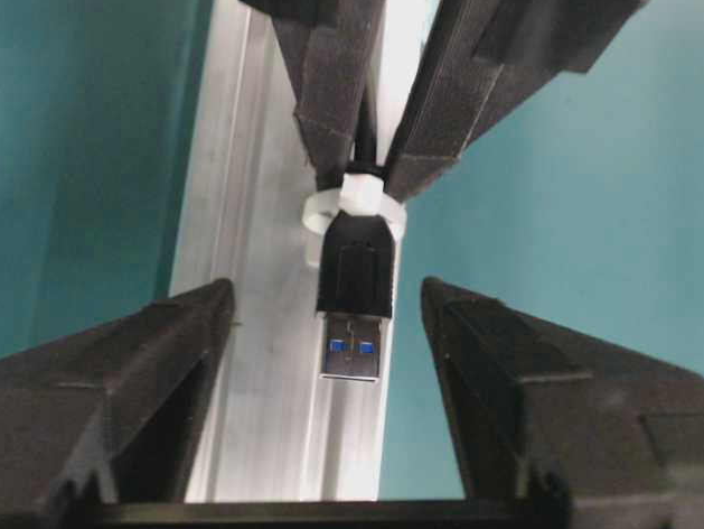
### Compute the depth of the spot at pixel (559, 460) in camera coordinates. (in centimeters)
7.5 centimeters

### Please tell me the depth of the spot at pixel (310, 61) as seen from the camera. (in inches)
5.2 inches

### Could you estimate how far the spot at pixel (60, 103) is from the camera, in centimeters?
21.8 centimeters

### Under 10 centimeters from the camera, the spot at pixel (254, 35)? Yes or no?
No

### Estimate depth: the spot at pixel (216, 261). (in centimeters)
18.9 centimeters

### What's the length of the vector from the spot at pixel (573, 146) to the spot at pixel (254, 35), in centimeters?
10.5 centimeters

